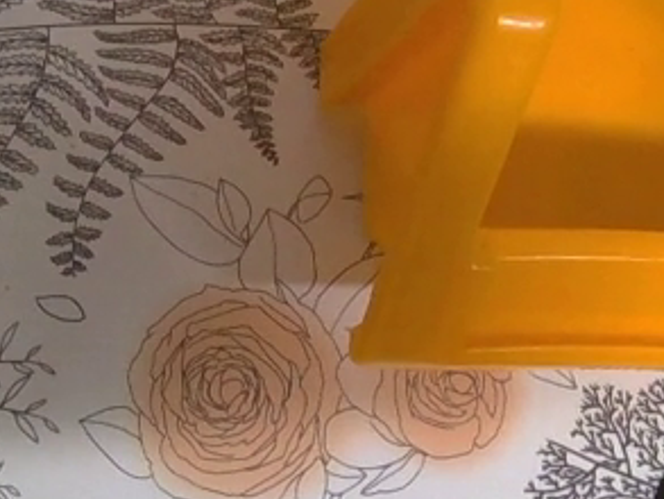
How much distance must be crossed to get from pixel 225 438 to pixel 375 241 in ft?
0.158

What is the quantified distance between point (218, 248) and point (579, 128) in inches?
3.22

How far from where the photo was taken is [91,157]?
0.165 metres

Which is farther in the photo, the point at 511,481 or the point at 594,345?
the point at 511,481

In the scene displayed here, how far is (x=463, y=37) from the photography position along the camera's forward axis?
11.6cm

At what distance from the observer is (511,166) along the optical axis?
0.188m

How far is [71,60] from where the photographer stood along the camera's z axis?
0.546 feet

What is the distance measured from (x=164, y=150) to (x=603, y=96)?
96mm

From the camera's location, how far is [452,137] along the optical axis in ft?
0.401

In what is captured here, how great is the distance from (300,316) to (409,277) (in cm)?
4.0

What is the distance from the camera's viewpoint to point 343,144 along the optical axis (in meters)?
0.181

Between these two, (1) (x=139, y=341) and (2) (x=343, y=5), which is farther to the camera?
(2) (x=343, y=5)

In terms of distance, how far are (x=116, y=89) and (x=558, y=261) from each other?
0.088 metres

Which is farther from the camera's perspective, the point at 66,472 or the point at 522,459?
the point at 522,459

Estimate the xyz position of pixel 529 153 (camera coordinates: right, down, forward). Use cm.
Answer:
(4.0, -2.0, 19.0)

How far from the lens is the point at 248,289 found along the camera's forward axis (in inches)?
6.72

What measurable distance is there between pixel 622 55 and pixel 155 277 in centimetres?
11.3

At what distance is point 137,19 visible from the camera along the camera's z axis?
0.172 m

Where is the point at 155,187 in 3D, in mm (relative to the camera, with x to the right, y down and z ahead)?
(-34, -12, 168)

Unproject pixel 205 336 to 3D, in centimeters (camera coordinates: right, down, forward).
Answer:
(-2.4, 1.6, 16.7)

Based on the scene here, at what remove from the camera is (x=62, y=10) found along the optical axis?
0.167m
